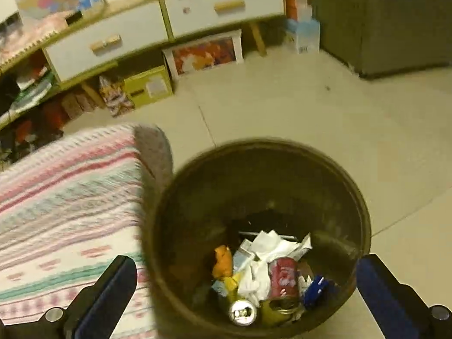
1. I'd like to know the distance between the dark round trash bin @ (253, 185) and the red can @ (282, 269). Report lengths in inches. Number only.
5.7
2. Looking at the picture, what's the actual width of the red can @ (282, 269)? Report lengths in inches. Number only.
1.7
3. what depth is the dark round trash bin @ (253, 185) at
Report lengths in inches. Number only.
16.0
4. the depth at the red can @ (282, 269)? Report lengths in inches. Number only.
16.2
